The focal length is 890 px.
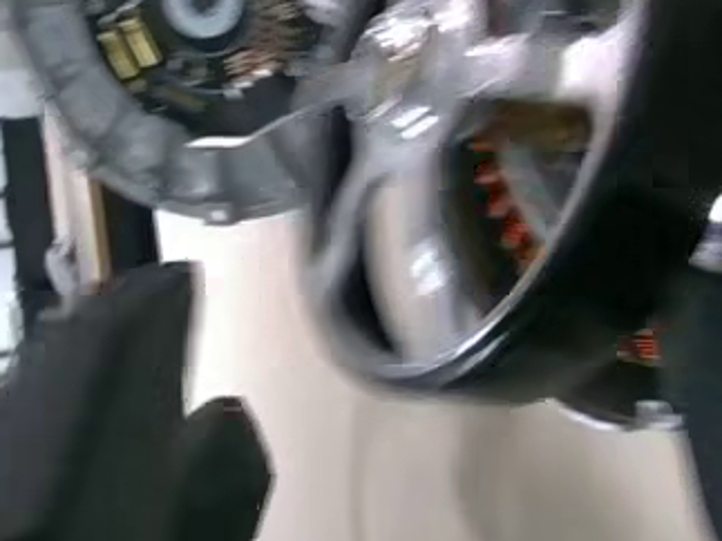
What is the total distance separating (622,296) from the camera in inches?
4.00

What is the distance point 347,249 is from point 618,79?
0.06 metres

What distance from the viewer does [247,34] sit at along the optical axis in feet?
0.57

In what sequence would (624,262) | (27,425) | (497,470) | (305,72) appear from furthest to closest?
1. (497,470)
2. (305,72)
3. (624,262)
4. (27,425)

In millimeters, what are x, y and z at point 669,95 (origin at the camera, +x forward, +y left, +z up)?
(95, -33, 19)

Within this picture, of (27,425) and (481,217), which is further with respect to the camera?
(481,217)

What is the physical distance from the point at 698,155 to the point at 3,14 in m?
0.15

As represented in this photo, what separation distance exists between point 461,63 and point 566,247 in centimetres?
3.9

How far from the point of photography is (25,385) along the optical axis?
0.08m

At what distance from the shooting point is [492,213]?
0.13 metres

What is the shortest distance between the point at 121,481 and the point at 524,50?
0.07 metres

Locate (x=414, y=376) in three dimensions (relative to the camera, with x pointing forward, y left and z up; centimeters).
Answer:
(11.6, -0.7, -1.3)

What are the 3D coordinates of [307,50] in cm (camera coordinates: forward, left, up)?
(17.1, 1.1, 4.3)

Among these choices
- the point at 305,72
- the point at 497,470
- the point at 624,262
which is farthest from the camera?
the point at 497,470

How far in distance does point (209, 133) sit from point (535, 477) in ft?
0.37

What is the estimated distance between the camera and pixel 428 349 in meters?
0.12

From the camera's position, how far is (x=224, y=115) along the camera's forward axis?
0.591 feet

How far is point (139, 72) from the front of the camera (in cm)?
18.1

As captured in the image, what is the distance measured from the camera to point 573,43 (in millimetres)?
110

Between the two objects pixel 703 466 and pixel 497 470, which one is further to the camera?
pixel 497 470

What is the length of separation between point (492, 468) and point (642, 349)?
139 mm

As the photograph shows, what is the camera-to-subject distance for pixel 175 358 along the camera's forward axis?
9.4cm

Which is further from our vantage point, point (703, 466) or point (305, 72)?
point (305, 72)
